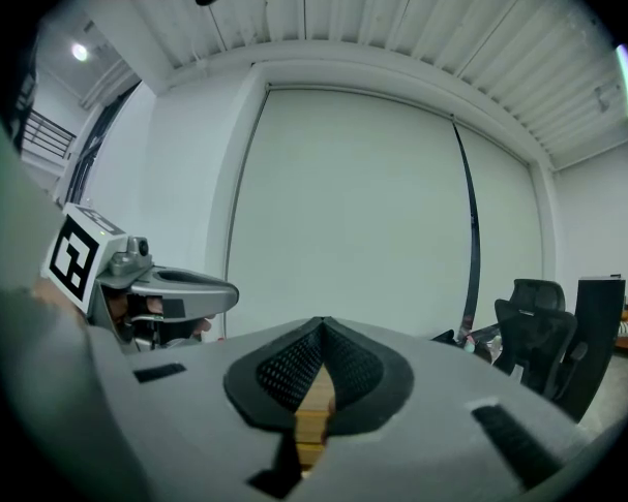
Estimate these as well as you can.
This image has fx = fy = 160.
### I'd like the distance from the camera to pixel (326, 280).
It's about 0.873 m away.

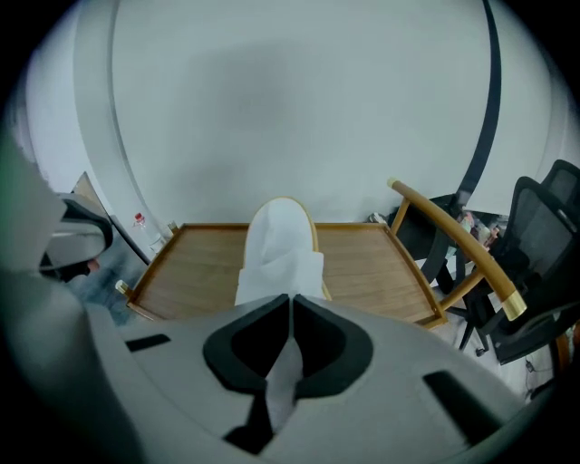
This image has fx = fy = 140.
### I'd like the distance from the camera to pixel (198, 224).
It's about 0.386 m away.

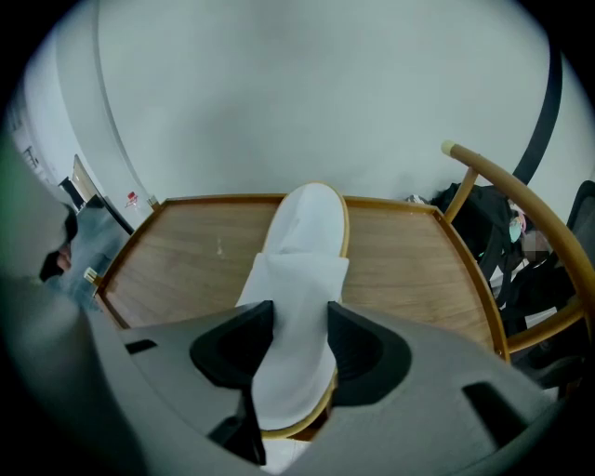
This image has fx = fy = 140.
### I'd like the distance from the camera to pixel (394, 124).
It's about 0.265 m away.

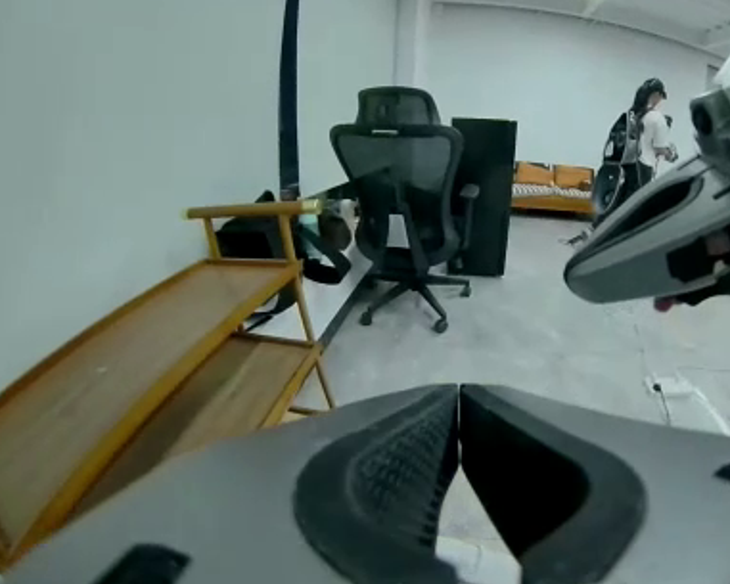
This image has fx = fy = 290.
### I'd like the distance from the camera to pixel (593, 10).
It's about 1.651 m away.

